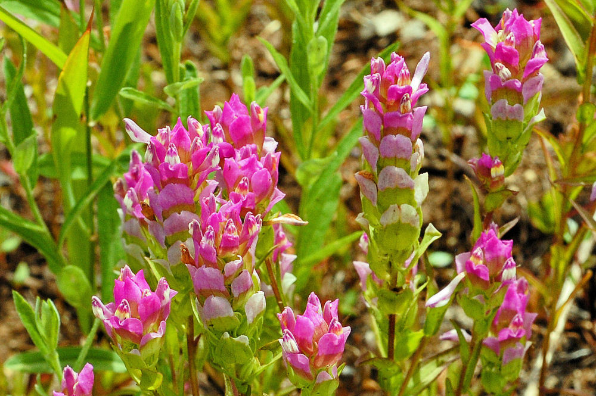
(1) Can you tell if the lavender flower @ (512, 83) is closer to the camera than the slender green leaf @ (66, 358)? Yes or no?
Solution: yes
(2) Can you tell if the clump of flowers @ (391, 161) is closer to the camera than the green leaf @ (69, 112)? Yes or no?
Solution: yes
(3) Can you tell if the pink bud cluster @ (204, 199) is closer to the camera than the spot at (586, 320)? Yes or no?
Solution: yes
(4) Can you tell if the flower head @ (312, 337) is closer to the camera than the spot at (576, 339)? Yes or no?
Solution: yes
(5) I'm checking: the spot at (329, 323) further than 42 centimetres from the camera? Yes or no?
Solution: no
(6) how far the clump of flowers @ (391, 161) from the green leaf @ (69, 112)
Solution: 13.2 centimetres
